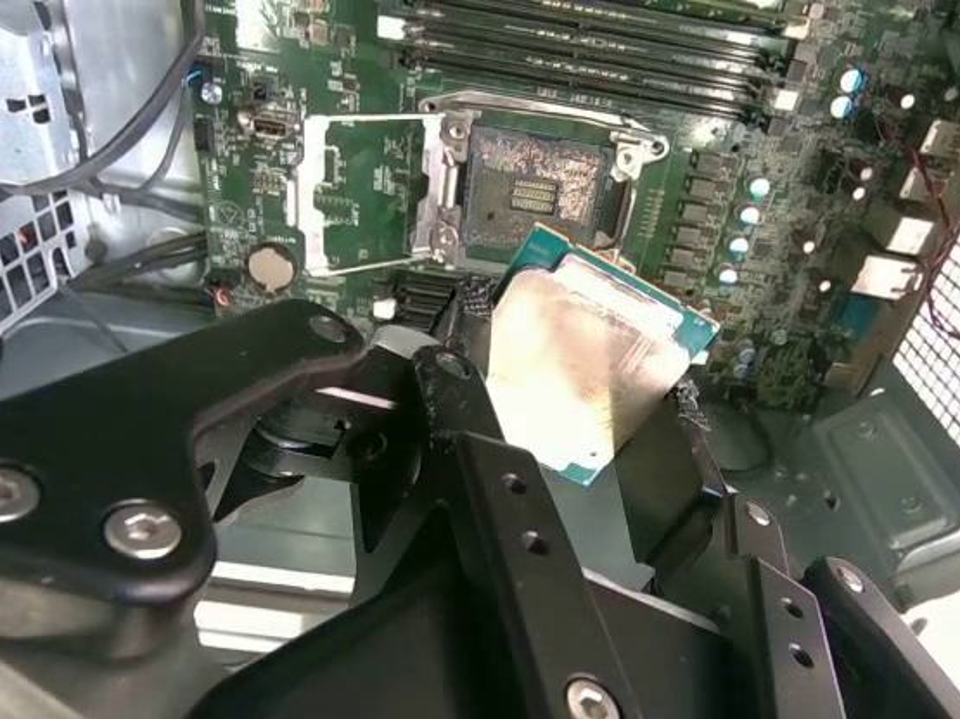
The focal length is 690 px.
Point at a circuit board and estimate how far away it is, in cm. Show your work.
Location: (384, 146)
Edge pixels: (206, 205), (926, 205)
Size in pixels = 926 - 206 = 720 px
Actual size ≈ 30.3 cm
Depth = focal length · actual size / size in pixels = 690 · 30.3 / 720 = 29.0 cm
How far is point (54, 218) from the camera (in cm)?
29.7
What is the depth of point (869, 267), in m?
0.280
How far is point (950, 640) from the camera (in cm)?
23.4
